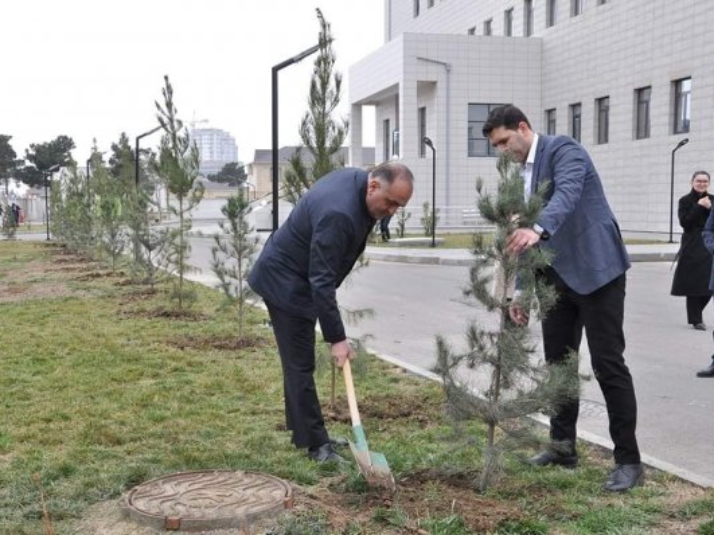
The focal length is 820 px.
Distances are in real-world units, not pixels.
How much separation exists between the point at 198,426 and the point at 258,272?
1323 millimetres

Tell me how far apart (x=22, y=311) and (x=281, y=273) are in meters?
7.91

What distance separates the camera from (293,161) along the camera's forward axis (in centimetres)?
681

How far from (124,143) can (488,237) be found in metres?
18.7

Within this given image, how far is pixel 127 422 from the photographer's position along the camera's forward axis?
534 cm

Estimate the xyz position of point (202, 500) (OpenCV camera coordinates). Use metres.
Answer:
(-0.70, 1.06, 3.73)

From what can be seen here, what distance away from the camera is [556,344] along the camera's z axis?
4.35 metres

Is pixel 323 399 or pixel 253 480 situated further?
pixel 323 399

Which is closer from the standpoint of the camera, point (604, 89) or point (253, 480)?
point (253, 480)

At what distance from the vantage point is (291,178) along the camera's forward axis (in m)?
6.84

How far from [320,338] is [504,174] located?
15.8ft

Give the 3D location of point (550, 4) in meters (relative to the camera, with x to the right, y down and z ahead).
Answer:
(8.77, -11.91, 37.07)

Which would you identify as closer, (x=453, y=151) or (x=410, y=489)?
(x=410, y=489)

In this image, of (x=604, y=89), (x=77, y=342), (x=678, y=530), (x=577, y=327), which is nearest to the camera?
(x=678, y=530)

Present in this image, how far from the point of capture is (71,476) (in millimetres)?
4254

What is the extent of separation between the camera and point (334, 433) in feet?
16.8

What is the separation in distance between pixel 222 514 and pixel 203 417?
79.1 inches

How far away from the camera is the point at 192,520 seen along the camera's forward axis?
346cm

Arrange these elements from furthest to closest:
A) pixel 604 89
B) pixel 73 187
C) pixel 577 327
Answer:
1. pixel 604 89
2. pixel 73 187
3. pixel 577 327

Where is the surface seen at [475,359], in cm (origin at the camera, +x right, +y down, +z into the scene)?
(56, 44, 388)

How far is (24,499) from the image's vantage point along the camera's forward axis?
3.90m

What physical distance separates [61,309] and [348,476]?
8.29 m

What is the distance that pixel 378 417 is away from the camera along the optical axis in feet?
18.0
